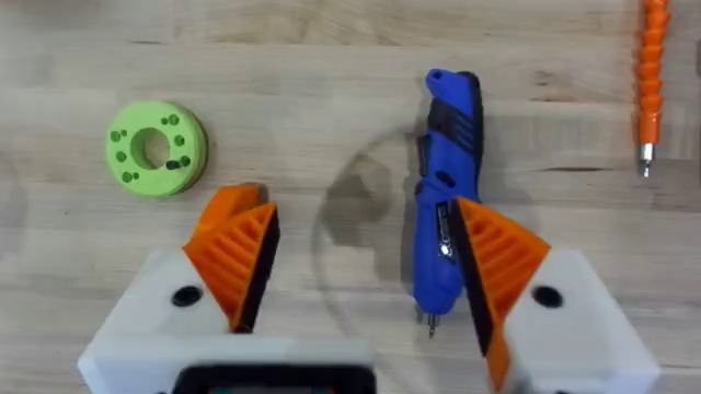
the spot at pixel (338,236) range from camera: 37.6 centimeters
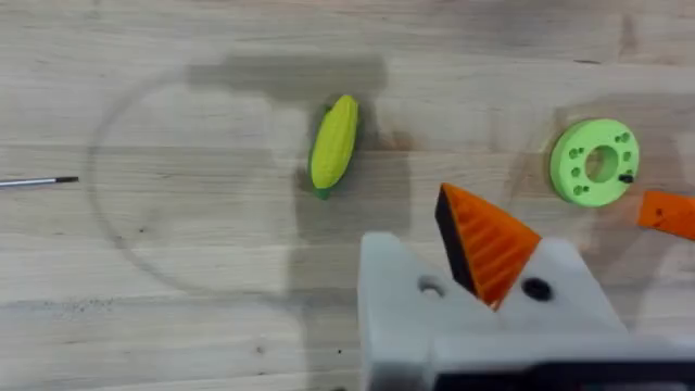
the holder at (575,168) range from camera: 40.4 centimeters
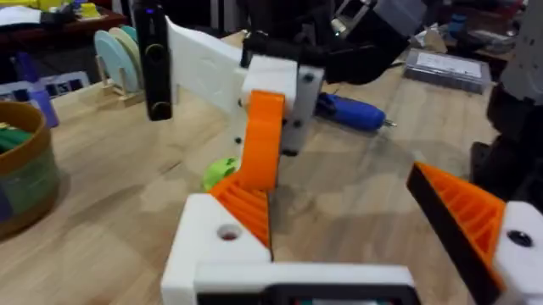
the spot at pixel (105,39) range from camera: 53.2 centimeters
